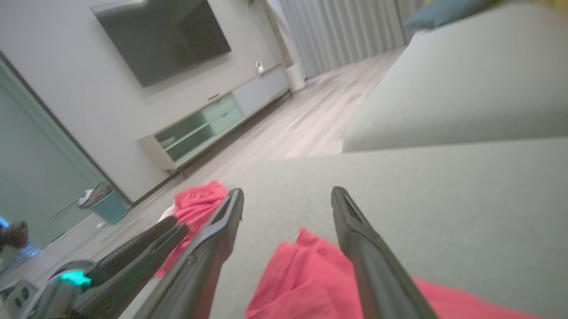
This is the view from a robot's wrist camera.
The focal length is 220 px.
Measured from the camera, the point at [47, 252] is two hundred twenty-three centimetres away.
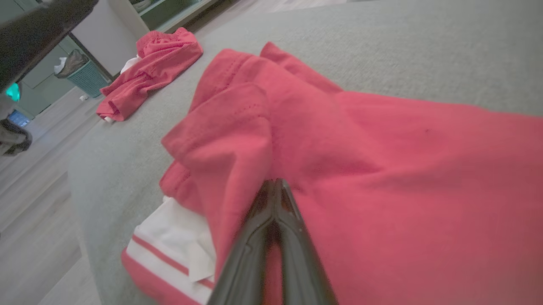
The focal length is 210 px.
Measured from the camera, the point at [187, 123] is eleven centimetres away.
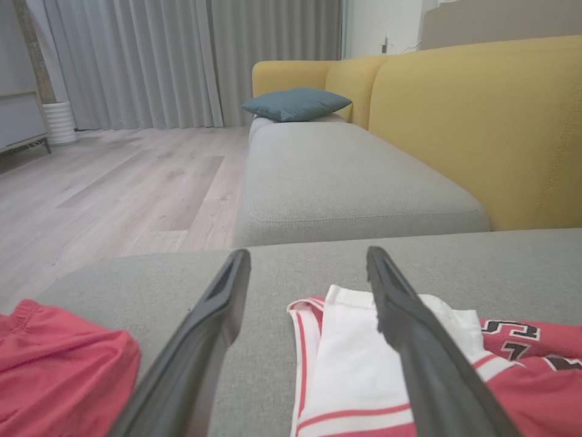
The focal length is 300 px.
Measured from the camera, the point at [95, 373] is twenty-one centimetres away.
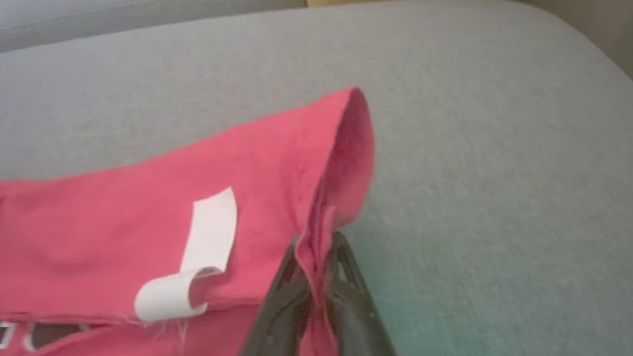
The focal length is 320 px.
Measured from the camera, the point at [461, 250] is eighteen centimetres away.
